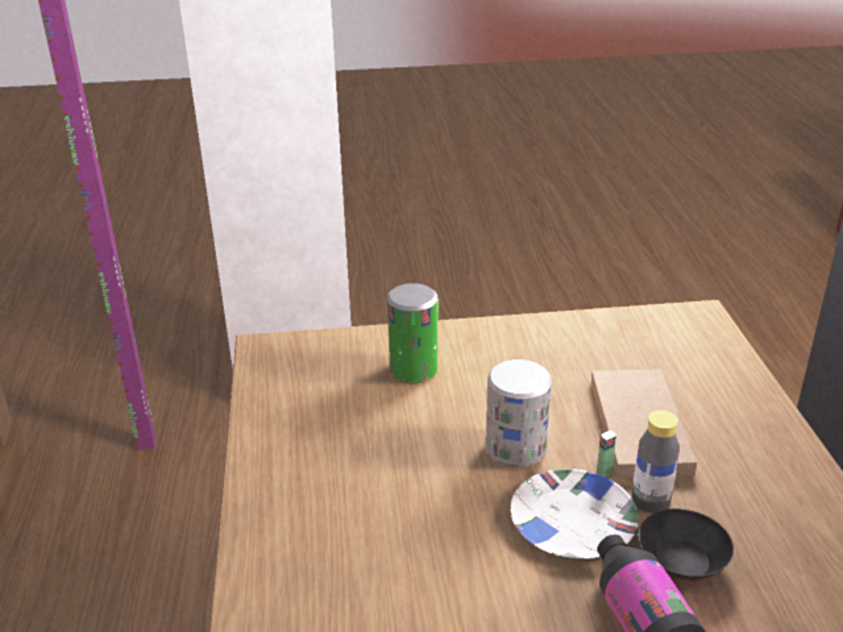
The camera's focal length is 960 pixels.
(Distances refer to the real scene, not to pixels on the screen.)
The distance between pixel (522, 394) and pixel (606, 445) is 11.5 cm.
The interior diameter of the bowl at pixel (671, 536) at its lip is 9.4 cm.
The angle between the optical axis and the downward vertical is 58 degrees.
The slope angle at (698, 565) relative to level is 1 degree.
